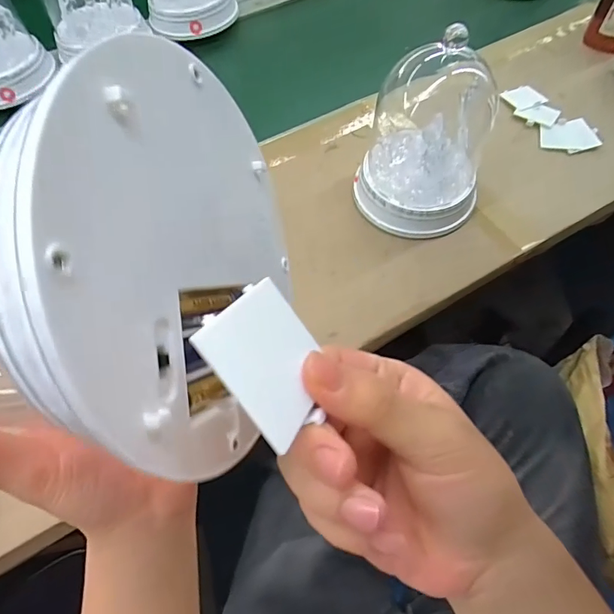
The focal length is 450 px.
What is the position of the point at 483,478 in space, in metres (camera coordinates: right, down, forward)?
(0.070, 0.068, 0.176)

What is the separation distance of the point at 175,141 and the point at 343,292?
36.9 centimetres

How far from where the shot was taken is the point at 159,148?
0.152m

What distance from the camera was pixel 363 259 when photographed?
54.9 cm

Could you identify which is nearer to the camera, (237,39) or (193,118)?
(193,118)

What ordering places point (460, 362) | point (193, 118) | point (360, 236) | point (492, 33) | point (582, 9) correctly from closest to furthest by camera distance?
1. point (193, 118)
2. point (460, 362)
3. point (360, 236)
4. point (582, 9)
5. point (492, 33)

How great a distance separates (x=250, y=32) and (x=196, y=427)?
851 millimetres

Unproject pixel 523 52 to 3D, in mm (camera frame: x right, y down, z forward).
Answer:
(361, -425, 743)

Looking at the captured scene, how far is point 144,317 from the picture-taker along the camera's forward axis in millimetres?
133

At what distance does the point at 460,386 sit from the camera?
469mm

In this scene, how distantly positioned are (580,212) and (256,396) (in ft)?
1.913

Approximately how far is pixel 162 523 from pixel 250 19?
2.759ft

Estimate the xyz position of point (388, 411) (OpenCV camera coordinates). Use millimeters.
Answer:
(30, 38, 163)

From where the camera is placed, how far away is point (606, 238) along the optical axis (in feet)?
3.850

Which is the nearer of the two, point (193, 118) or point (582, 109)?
point (193, 118)

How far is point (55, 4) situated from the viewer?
27.00 inches

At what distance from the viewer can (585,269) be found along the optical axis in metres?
1.188

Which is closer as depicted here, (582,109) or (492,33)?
(582,109)

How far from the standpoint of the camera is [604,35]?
726 mm

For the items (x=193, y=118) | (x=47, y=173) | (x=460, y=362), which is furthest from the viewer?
(x=460, y=362)

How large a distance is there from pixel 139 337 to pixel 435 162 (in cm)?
46.3

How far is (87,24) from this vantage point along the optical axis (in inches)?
26.71

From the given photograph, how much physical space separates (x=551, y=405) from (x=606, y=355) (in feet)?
0.941
